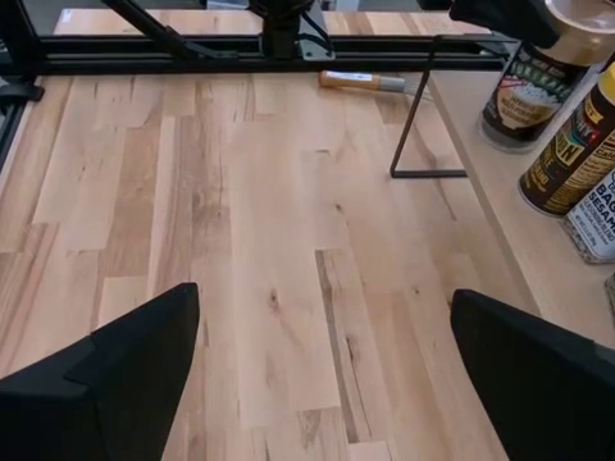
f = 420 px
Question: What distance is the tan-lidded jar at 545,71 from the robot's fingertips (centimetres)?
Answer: around 29.9 cm

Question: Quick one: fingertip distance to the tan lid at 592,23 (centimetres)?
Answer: around 31.2 cm

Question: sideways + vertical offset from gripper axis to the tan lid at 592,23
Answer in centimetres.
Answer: right: 19.9 cm, up: 9.2 cm

